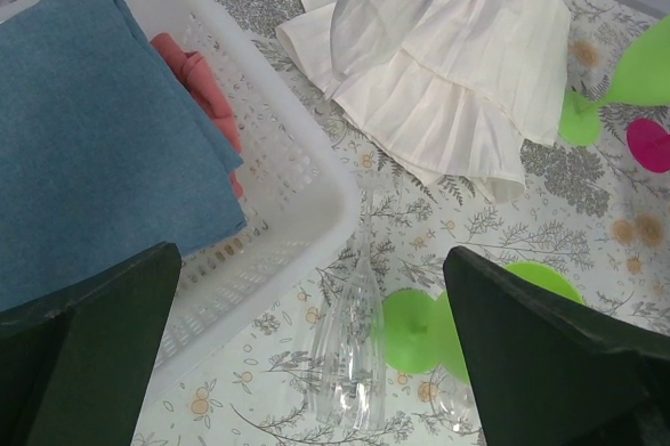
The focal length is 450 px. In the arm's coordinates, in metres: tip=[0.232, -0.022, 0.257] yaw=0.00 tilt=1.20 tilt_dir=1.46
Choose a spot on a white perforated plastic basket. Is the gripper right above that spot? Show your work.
White perforated plastic basket: pixel (300, 202)
Where the gripper would land: (252, 295)
Gap right in the picture ≈ 0.040 m
Gap up in the picture ≈ 0.078 m
Picture right, in the arm's axes = (cos(yaw), sin(yaw)) = (cos(0.00), sin(0.00)) = (1.000, 0.000)
Picture up, in the arm's axes = (-sin(yaw), cos(yaw)) = (0.000, 1.000)
Move = gap right × picture right + gap up × picture up = 0.040 × (1.000, 0.000) + 0.078 × (0.000, 1.000) = (0.040, 0.078) m
Target = tip + move = (0.232, -0.022) + (0.040, 0.078) = (0.272, 0.056) m
Length of the move = √(0.040² + 0.078²) = 0.088 m
Lined up (within 0.02 m)? 0.088 ≥ 0.02, so no
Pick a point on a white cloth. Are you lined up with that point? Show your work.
White cloth: pixel (473, 84)
Where the gripper would land: (252, 295)
Gap right in the picture ≈ 0.220 m
Gap up in the picture ≈ 0.219 m
Picture right, in the arm's axes = (cos(yaw), sin(yaw)) = (cos(0.00), sin(0.00)) = (1.000, 0.000)
Picture up, in the arm's axes = (-sin(yaw), cos(yaw)) = (0.000, 1.000)
Move = gap right × picture right + gap up × picture up = 0.220 × (1.000, 0.000) + 0.219 × (0.000, 1.000) = (0.220, 0.219) m
Target = tip + move = (0.232, -0.022) + (0.220, 0.219) = (0.452, 0.197) m
Length of the move = √(0.220² + 0.219²) = 0.310 m
Lined up (within 0.02 m)? 0.310 ≥ 0.02, so no
